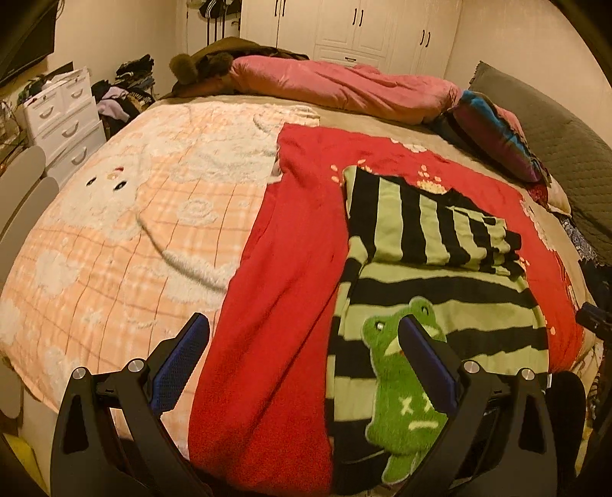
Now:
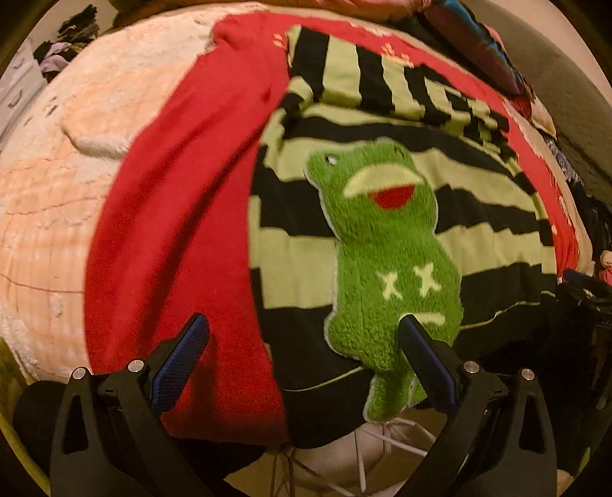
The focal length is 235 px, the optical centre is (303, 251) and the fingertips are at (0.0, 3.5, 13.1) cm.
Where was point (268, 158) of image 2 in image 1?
[339, 327]
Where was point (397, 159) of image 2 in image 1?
[423, 319]
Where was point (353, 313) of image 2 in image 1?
[382, 422]
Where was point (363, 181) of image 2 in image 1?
[398, 342]
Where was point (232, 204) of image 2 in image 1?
[315, 359]
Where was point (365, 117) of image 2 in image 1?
[403, 272]
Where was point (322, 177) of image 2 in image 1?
[373, 341]
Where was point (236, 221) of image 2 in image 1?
[318, 370]
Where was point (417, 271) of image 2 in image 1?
[425, 396]
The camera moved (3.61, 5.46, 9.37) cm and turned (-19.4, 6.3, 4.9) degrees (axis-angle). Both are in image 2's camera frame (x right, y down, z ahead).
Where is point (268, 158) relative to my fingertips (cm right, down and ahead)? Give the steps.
In image 1: (339, 327)
Lens distortion: too large to triangulate
Depth by eye ~ 14.2 cm
Right of the camera ~ -2.3 cm
Down from the camera ~ -6.0 cm
From the fingertips = (right, down, depth) - fingertips = (-2.3, -6.0, 14.2) - (0.0, 3.5, 13.1) = (-2.3, -9.5, 1.1) cm
Is that point where the fingertips would close? no
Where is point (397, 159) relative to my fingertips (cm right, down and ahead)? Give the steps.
In image 1: (423, 319)
Lens distortion: too large to triangulate
Depth by eye ~ 16.5 cm
Right of the camera ~ 7.4 cm
Down from the camera ~ -7.3 cm
From the fingertips = (right, down, depth) - fingertips = (7.4, -7.3, 16.5) - (0.0, 3.5, 13.1) = (7.4, -10.8, 3.4) cm
Is that point where the fingertips would close? no
